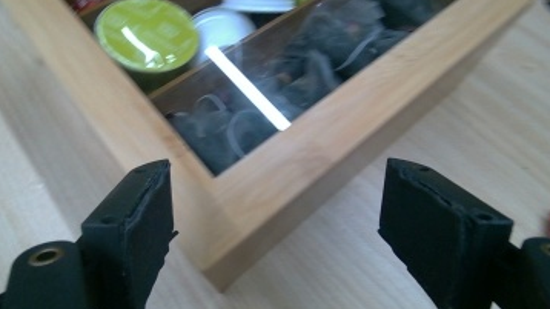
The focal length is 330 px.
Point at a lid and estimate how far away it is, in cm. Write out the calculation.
Location: (146, 31)
Edge pixels: (96, 34), (197, 34)
Apparent size = 197 - 96 = 101 px
True size ≈ 5.2 cm
Depth = focal length * true size / apparent size = 330 * 5.2 / 101 = 17.0 cm
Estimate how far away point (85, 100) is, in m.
0.149
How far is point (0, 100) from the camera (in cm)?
24.0
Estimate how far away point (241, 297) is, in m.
0.184
